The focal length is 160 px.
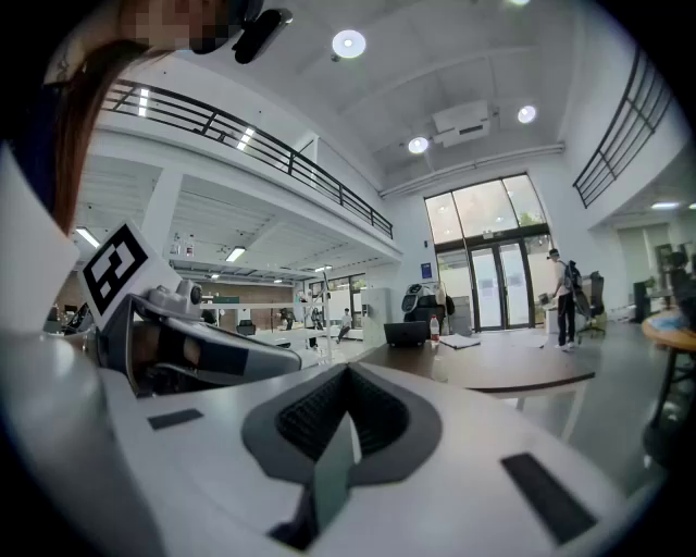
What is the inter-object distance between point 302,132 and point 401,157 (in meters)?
3.09

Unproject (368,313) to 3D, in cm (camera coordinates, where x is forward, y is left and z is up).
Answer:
(491.9, -55.0, -96.6)

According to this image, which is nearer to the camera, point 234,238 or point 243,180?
point 243,180

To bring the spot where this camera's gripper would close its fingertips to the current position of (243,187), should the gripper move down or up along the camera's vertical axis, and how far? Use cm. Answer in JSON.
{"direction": "up", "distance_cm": 111.0}

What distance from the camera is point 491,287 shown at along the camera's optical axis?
362.4 centimetres

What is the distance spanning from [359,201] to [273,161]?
219.6cm

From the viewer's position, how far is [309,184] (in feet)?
9.11

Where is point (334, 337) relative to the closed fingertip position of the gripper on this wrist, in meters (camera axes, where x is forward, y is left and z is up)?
(5.945, 0.592, -2.070)

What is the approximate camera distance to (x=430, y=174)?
13.362ft

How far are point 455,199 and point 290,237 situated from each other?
4.90 meters

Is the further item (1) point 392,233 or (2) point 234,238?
(1) point 392,233

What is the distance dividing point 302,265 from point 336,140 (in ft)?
12.07

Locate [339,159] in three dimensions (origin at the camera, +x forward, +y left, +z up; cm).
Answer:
(362.7, 26.4, 316.5)

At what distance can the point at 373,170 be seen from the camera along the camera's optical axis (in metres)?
4.62

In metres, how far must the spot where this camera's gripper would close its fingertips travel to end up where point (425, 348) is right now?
1.18

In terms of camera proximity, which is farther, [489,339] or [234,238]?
[234,238]

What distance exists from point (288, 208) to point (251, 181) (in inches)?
22.34

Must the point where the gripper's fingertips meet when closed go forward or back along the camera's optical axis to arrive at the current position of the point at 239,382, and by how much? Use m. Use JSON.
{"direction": "back", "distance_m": 0.020}

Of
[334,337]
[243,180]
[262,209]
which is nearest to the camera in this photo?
[243,180]

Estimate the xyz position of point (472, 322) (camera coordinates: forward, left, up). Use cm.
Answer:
(381.1, -335.3, -110.3)

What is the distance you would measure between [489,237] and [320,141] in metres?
5.05

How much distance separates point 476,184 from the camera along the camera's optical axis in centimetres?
382.0

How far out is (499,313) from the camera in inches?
133.97

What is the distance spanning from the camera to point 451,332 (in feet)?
12.90

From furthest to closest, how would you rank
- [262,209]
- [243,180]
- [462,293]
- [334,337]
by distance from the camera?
[334,337]
[462,293]
[262,209]
[243,180]

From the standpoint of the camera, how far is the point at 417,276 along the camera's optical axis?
4595mm

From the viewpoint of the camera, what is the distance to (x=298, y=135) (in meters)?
3.11
